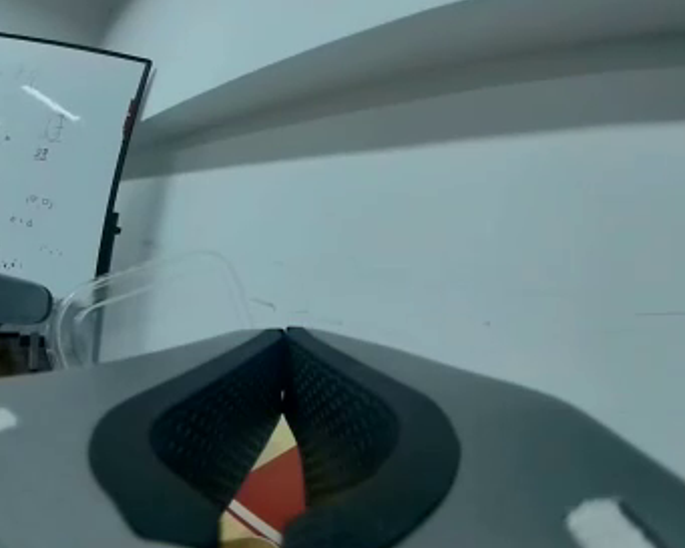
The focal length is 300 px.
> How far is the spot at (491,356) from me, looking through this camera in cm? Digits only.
46.6
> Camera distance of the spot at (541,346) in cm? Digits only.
43.0
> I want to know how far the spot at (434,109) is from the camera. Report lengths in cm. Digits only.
48.7
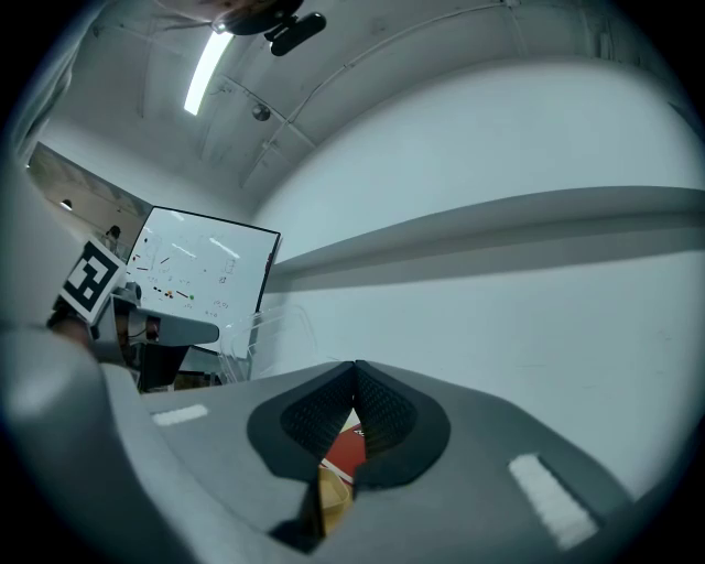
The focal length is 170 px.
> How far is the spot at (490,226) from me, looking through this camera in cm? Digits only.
43.4
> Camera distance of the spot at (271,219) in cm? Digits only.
153.3
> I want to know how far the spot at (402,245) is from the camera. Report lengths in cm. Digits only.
63.7
